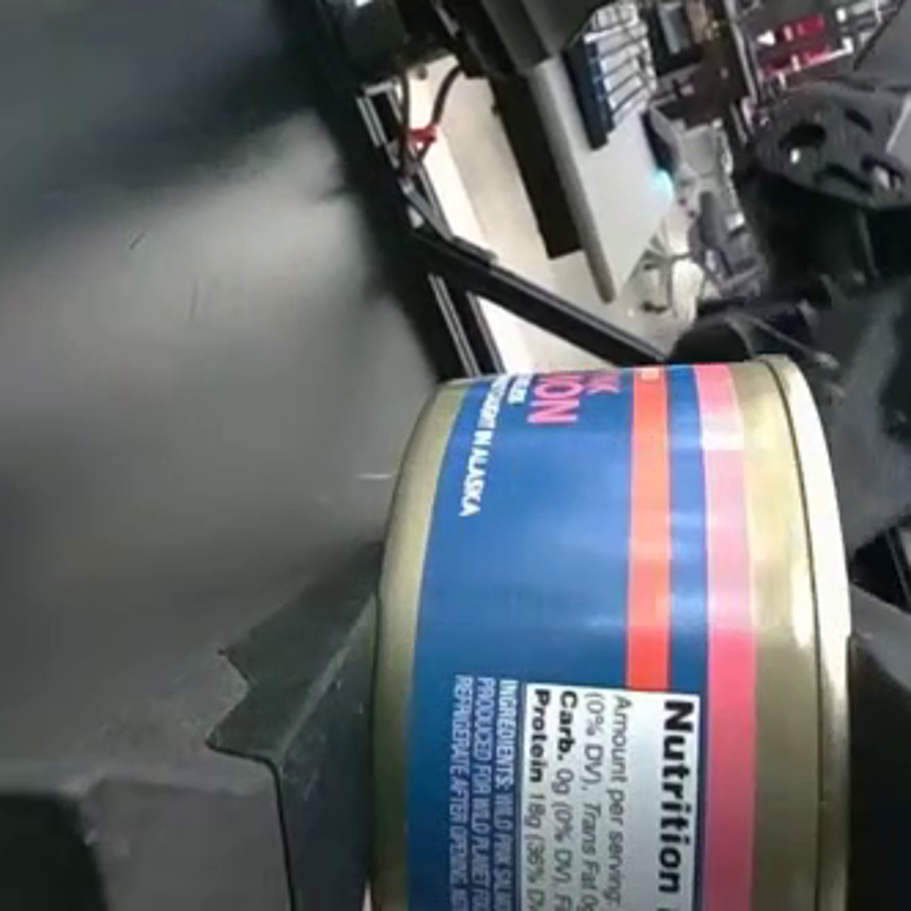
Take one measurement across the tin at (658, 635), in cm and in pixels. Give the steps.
Actual size ≈ 4.2 cm
Edges: (380, 635), (846, 635)
Size in the image = 846 - 380 = 466 px
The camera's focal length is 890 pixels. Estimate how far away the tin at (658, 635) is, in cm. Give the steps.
Depth = focal length * actual size / size in the image = 890 * 4.2 / 466 = 8.0 cm
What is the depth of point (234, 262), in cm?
44.8
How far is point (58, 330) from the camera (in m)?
0.338
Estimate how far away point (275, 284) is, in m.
0.477
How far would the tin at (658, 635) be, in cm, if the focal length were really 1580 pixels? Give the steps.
Depth = focal length * actual size / size in the image = 1580 * 4.2 / 466 = 14.2 cm
